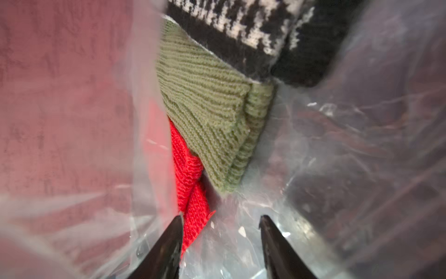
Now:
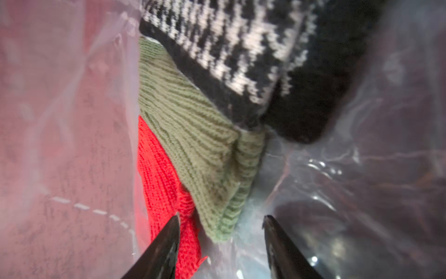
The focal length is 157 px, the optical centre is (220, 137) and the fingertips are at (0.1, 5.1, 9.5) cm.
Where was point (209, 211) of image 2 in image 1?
[220, 164]
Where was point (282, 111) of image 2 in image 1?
[289, 62]
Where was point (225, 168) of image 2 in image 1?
[236, 118]
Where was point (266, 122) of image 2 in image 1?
[275, 74]
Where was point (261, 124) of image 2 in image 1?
[271, 75]
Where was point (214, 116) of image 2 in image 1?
[226, 75]
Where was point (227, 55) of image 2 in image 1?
[243, 15]
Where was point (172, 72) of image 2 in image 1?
[184, 44]
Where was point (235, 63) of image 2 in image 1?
[251, 20]
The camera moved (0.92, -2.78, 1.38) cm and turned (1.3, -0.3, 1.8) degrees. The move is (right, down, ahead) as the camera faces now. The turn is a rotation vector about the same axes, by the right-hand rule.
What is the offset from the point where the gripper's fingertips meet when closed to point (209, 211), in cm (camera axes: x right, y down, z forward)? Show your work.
In image 1: (220, 164)
Lens distortion: small
Without the rotation = (220, 164) rotated by (-1.3, 0.3, -1.8) degrees = (222, 168)
Shift in y = 168 - 211 = -43 px
Pixels from centre = 168 - 137 = 31 px
Depth = (focal length * move down - pixels from centre * move ahead) / shift = (157 * (-2.78) - 31 * 1.38) / (-43) = (-436.46 - 42.78) / (-43) = -479.24 / (-43) = 11.1 cm
Right of the camera ~ -0.7 cm
Down from the camera ~ 4.9 cm
Offset = (right, down, depth) - fingertips = (-0.7, 4.9, 11.1) - (0.1, 5.1, 9.5) = (-0.8, -0.2, 1.6) cm
Between the fingers? maybe
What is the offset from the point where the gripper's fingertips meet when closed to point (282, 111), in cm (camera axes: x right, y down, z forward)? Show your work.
In image 1: (289, 62)
Lens distortion: small, but non-square pixels can throw off triangulation
Estimated depth ~ 7.8 cm
Right of the camera = (x - centre x) * depth / focal length = (282 - 220) * 7.8 / 157 = 3.1 cm
Down from the camera = (y - centre y) * depth / focal length = (111 - 137) * 7.8 / 157 = -1.3 cm
Offset = (right, down, depth) - fingertips = (3.1, -1.3, 7.8) - (0.1, 5.1, 9.5) = (3.0, -6.4, -1.7) cm
Between the fingers? no
